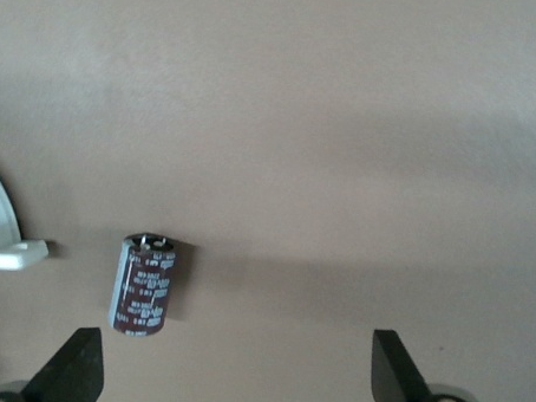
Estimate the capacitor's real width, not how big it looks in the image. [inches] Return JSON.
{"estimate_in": 1.1}
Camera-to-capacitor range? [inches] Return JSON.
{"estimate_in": 9.0}
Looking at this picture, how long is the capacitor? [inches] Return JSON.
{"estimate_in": 2.0}
